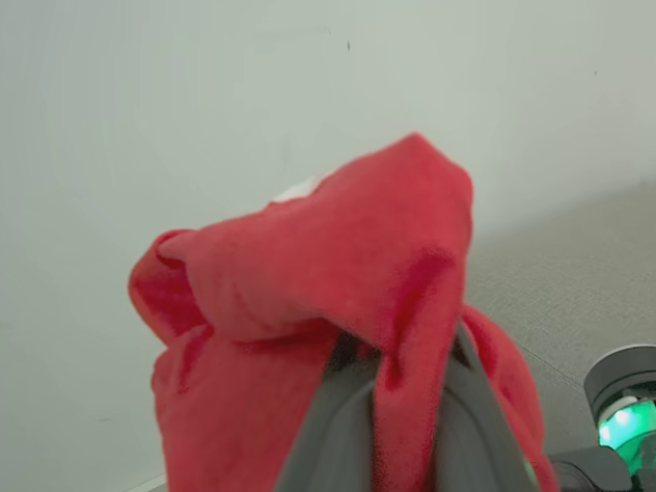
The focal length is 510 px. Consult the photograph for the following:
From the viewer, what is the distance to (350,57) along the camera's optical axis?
61.5cm

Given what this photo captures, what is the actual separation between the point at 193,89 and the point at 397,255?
0.49 metres

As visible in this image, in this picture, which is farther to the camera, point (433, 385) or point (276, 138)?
point (276, 138)

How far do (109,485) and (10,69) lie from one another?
0.48 m

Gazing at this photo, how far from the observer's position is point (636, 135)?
3.562 ft

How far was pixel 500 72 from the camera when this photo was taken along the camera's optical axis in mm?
764

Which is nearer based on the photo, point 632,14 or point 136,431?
point 136,431

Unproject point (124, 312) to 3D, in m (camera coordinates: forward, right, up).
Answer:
(0.572, -0.217, -0.073)

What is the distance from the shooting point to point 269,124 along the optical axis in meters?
0.59

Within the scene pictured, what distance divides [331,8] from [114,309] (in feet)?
1.34

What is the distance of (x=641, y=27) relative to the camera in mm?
928

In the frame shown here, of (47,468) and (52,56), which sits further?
(47,468)

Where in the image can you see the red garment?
(306,292)

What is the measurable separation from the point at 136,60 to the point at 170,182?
12.2 cm

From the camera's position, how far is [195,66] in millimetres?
522

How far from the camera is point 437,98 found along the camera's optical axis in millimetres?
716

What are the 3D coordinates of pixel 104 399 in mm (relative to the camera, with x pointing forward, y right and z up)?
(597, -249, -173)

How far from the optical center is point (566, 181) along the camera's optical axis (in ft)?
3.23
